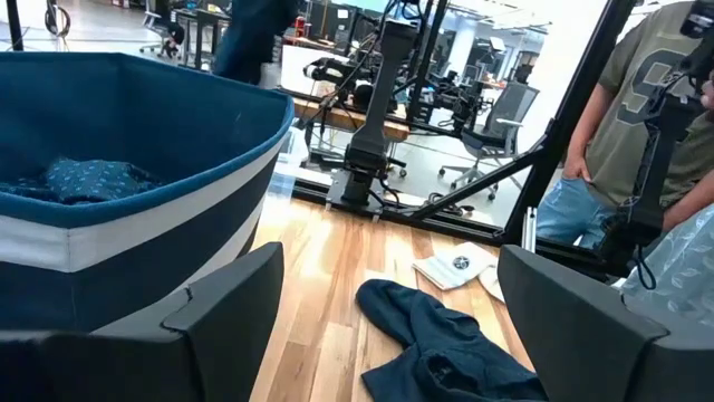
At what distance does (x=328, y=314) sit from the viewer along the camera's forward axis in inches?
21.12

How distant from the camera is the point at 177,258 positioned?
10.57 inches

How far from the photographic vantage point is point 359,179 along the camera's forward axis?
2.736 ft

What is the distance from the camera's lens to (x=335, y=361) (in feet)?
1.515

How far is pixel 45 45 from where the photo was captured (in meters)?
3.418

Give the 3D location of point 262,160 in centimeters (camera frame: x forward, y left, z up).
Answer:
(34.6, 9.3, 4.3)

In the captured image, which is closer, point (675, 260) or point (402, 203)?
point (402, 203)

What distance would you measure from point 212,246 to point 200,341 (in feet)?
0.927

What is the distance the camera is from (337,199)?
2.845 feet

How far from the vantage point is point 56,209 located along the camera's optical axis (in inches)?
6.53

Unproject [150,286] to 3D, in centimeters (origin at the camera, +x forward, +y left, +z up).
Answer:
(25.1, 14.6, -5.7)

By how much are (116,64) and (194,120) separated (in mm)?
129

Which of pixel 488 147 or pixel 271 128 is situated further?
pixel 488 147

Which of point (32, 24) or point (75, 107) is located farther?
point (32, 24)

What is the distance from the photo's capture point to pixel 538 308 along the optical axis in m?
0.087

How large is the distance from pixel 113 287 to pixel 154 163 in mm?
382

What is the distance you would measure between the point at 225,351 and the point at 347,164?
748mm
